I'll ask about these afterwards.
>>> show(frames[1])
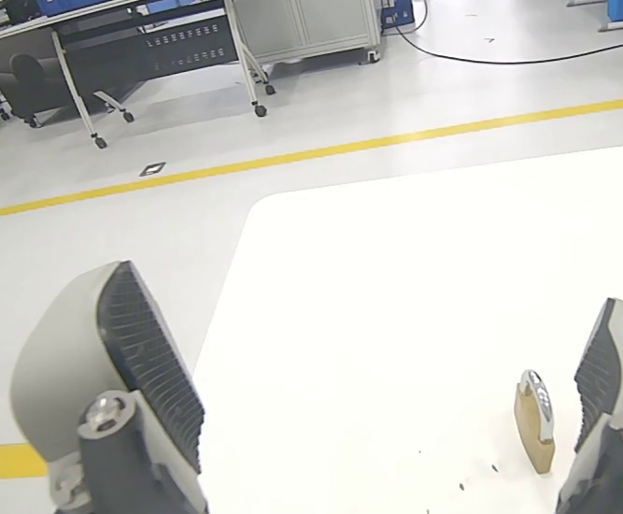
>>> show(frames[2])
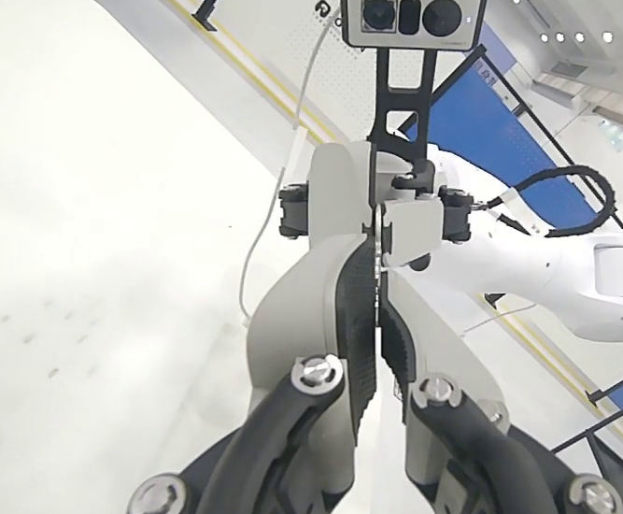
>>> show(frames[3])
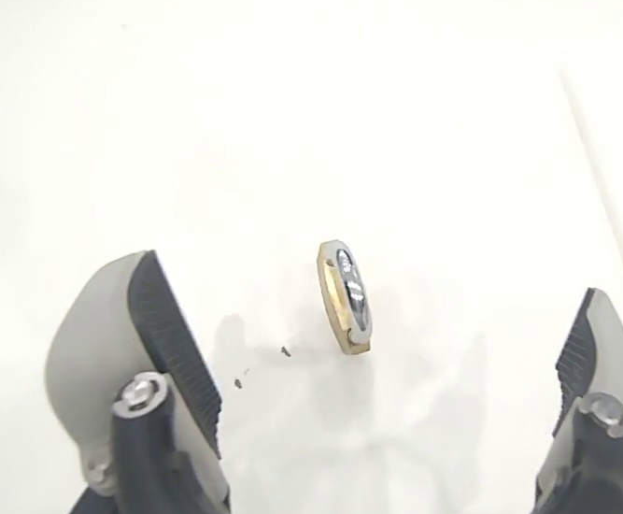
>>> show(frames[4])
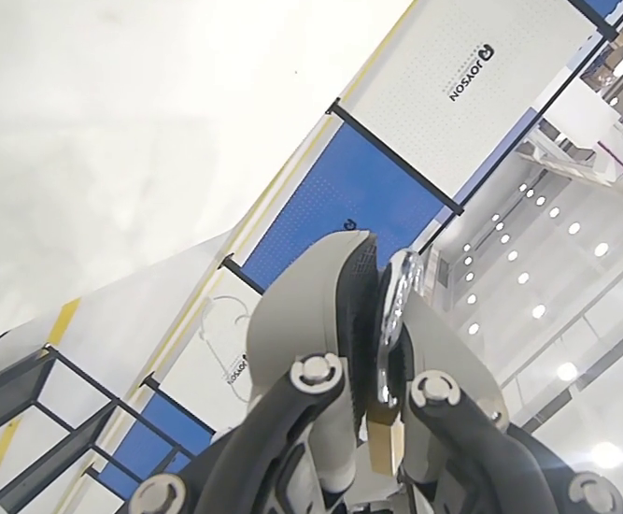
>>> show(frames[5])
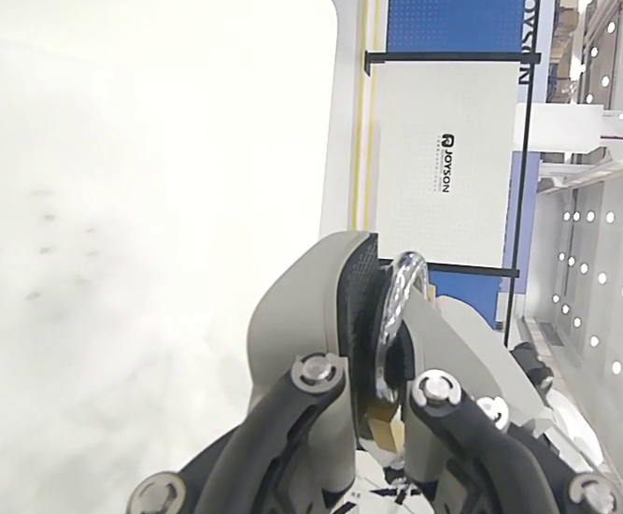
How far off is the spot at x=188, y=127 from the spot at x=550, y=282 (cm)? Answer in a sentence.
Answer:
I'd say 1237.4 centimeters.
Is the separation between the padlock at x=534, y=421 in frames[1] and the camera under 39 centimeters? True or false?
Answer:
True
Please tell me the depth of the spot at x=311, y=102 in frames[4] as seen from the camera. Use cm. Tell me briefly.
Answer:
Depth: 53.4 centimeters.
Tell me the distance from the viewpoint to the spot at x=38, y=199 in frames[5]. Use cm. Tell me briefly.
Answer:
25.4 centimeters or so.
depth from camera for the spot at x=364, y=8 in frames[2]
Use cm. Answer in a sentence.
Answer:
It's about 21.1 centimeters away.
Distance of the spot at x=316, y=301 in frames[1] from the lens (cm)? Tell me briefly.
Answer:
About 40.0 centimeters.
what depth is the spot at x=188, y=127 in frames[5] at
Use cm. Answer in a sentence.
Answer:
Its depth is about 35.7 centimeters.
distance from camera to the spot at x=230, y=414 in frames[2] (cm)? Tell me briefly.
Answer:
Looks like 35.6 centimeters.
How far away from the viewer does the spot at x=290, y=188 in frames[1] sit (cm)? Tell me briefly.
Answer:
Somewhere near 200.3 centimeters.
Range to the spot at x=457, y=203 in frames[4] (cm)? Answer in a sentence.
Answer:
The depth is 298.2 centimeters.
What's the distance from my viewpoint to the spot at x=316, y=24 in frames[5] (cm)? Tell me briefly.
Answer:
55.4 centimeters, roughly.
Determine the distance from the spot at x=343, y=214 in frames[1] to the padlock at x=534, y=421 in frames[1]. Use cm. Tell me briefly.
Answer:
Around 29.8 centimeters.
